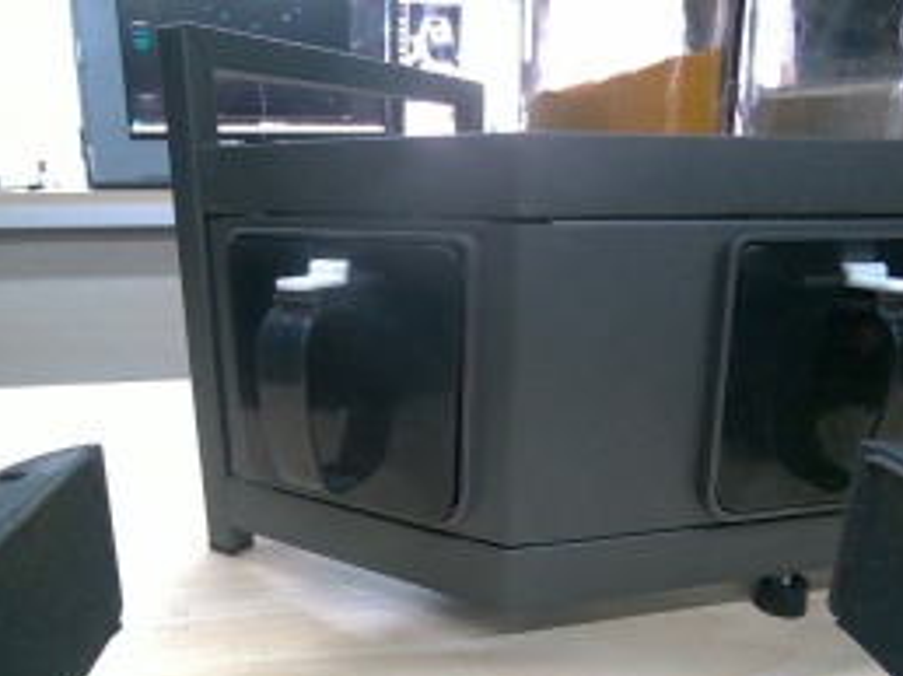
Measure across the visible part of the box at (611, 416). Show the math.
Real size ≈ 12.4 cm
Edge pixels: (588, 603), (647, 138)
Size in pixels = √((647 - 588)² + (603 - 138)²) = 469 px
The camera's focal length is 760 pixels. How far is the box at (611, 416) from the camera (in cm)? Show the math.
Distance = focal length × real size / size in pixels = 760 × 12.4 / 469 = 20.1 cm
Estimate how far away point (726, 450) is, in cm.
20.8
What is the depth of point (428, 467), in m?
0.21
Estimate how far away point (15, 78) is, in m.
3.50
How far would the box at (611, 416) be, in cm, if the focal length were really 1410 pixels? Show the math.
Distance = focal length × real size / size in pixels = 1410 × 12.4 / 469 = 37.3 cm
